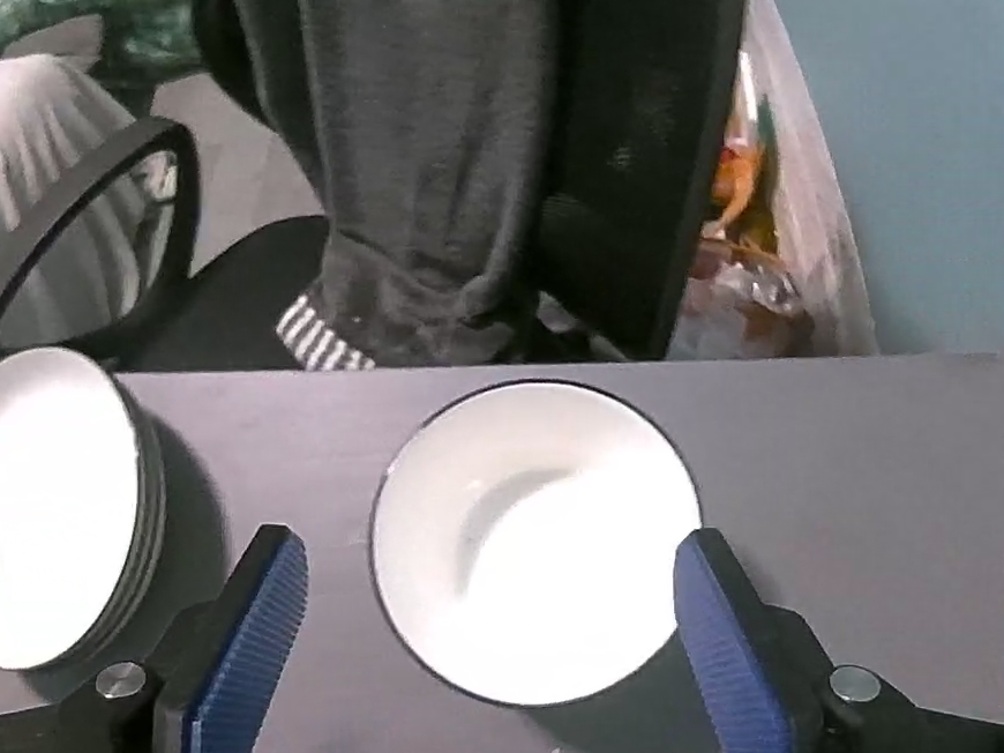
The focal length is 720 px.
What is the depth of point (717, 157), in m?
0.291
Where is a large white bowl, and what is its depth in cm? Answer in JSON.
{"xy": [534, 515], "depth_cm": 30.0}
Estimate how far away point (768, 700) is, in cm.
7.6
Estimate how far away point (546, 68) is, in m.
0.349
